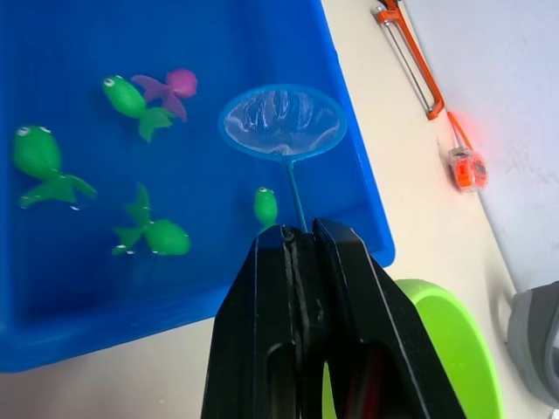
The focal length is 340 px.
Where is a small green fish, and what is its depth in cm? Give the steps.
Location: (265, 207)
Edge pixels: (254, 209), (277, 209)
Size in the image = 277 − 254 = 23 px
Actual size ≈ 1.4 cm
Distance = focal length × actual size / size in the image = 340 × 1.4 / 23 = 20.7 cm
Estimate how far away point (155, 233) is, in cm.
17.7
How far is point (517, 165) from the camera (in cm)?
53.8
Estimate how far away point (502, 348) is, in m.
0.450
